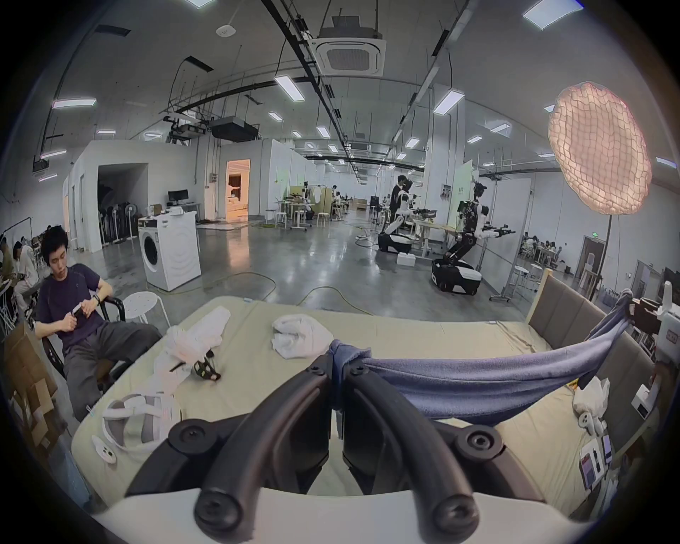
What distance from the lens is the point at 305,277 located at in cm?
250.5

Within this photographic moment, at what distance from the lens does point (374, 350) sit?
746mm

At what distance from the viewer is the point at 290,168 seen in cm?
640.4

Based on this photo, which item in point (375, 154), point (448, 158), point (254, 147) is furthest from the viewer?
point (375, 154)

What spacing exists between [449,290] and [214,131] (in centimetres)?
731.7

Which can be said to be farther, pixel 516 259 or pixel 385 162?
pixel 385 162

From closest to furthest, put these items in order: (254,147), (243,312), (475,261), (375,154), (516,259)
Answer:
(243,312) < (516,259) < (475,261) < (254,147) < (375,154)

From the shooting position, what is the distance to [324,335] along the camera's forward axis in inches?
30.81

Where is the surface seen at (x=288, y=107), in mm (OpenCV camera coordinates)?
(-1656, -5283, 4865)

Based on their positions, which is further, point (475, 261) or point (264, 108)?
point (264, 108)

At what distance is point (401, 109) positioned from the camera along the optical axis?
483.7 centimetres

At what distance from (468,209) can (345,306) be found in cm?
198.8

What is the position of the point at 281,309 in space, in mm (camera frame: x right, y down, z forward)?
(-290, 183, 952)

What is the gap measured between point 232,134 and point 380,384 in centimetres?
732.8

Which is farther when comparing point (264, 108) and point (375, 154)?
point (375, 154)

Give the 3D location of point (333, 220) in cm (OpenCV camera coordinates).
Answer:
(-24.2, -179.5, 668.7)

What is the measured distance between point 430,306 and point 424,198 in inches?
163.63

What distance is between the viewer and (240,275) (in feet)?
7.873

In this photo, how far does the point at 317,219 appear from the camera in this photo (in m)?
6.395

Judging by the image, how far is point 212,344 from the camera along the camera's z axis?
2.110 ft

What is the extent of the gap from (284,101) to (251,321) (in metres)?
6.803

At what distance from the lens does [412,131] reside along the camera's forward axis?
5210 mm

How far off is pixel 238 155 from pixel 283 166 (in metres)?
1.628
